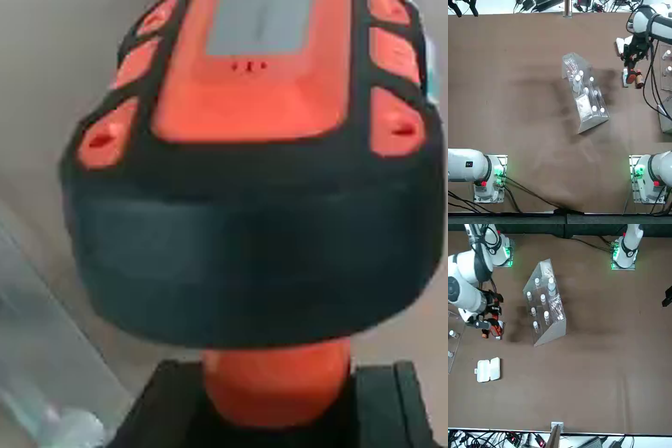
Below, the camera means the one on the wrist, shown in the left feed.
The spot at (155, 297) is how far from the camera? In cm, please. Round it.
9 centimeters
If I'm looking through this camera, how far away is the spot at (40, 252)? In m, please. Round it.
0.38 meters
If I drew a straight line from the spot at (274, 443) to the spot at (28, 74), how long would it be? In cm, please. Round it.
26 centimeters
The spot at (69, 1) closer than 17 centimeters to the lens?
no
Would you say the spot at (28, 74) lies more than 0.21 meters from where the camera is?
yes
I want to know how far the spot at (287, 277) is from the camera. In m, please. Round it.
0.09 meters
